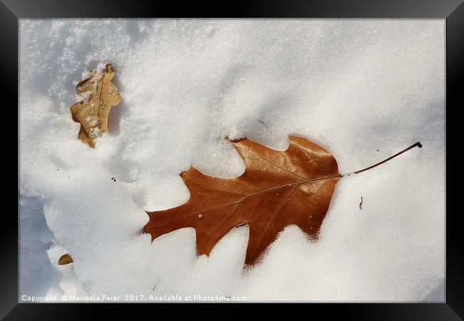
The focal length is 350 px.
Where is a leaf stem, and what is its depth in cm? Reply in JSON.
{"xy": [385, 160], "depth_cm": 23.1}
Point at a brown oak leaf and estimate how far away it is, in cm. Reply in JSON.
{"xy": [256, 196], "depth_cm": 22.9}
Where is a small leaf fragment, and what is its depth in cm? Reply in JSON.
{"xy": [95, 104], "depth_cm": 23.7}
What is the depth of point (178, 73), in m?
0.24
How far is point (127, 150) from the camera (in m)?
0.24
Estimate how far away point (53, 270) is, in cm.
25.0
